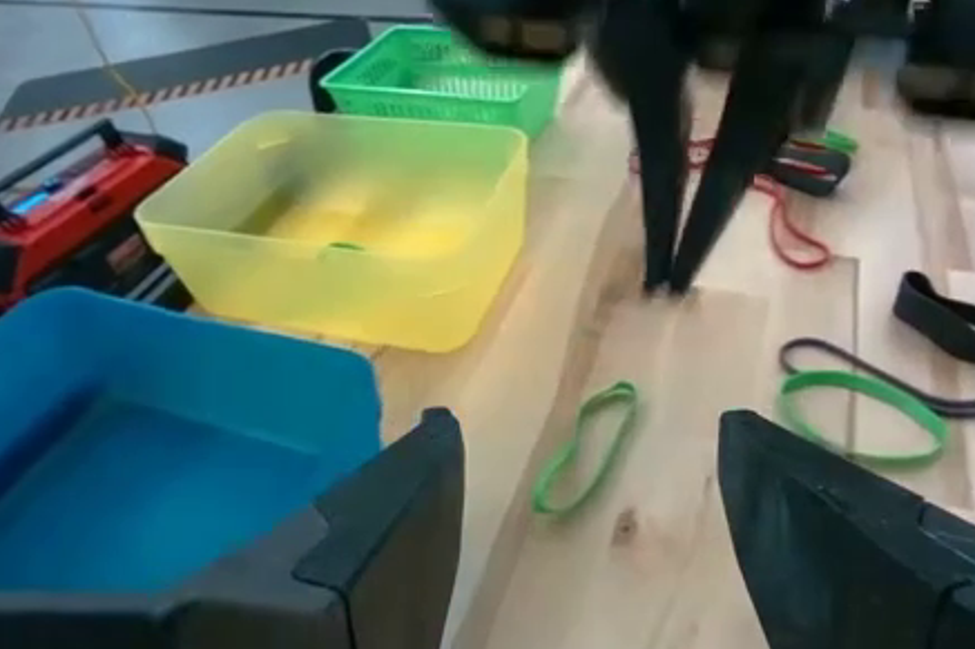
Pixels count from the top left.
Q1. Fingertip proximity: the yellow basket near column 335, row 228 or the blue bin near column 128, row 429?
A1. blue bin

